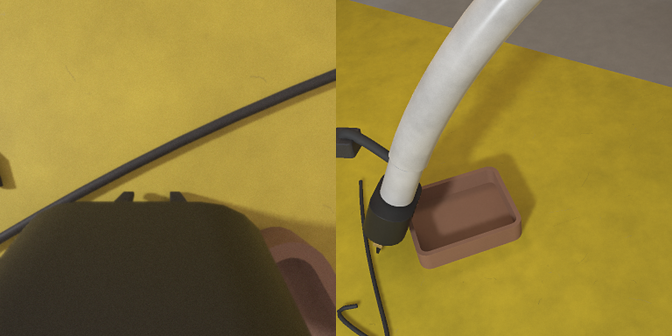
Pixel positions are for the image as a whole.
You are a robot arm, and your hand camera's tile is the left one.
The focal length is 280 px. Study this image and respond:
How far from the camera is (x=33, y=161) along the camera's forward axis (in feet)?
0.588

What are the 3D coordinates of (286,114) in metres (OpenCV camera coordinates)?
(0.066, -0.030, 0.158)

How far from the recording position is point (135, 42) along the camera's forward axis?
170 millimetres

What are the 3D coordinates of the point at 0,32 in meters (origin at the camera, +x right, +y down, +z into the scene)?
(-0.107, -0.087, 0.182)

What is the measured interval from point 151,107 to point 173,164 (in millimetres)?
36

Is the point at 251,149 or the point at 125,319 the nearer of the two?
the point at 125,319

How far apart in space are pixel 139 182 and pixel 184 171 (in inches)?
1.08

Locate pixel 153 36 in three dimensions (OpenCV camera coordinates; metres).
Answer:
(-0.009, -0.078, 0.168)

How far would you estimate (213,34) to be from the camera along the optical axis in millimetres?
163

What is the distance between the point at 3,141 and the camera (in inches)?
7.17

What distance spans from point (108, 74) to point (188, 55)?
1.93 inches

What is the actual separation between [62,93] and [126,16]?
0.061 meters

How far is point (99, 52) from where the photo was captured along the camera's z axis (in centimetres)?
17.3

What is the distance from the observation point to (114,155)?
0.564ft

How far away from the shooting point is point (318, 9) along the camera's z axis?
15.5cm

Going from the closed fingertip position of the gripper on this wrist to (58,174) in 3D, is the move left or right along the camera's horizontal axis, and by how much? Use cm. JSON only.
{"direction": "left", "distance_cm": 5.9}

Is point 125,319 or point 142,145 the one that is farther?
point 142,145

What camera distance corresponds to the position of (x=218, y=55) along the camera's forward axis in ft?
0.535

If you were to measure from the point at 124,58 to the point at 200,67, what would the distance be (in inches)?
1.81

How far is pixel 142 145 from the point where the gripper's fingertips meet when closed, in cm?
3.0

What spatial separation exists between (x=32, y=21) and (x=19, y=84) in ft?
0.132

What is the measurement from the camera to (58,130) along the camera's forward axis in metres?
0.177

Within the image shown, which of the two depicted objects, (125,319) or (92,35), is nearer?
(125,319)

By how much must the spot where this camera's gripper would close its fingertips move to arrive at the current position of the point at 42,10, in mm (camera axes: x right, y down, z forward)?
(-69, -114, 13)
